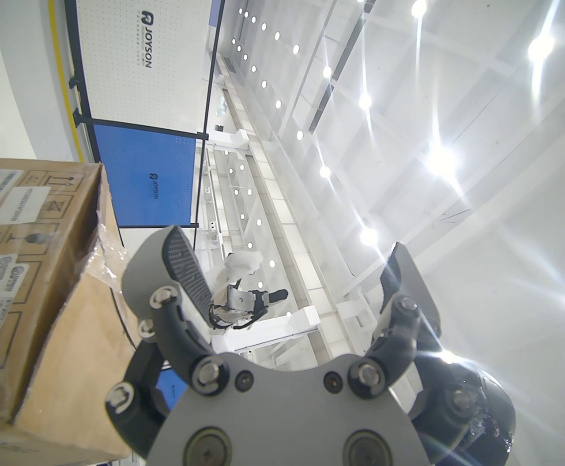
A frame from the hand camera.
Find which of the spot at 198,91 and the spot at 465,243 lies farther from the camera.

the spot at 465,243

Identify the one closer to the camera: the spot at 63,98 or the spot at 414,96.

the spot at 63,98

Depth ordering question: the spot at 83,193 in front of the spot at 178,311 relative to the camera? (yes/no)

no

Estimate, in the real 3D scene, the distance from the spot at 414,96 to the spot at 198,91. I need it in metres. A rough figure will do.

4.1 meters

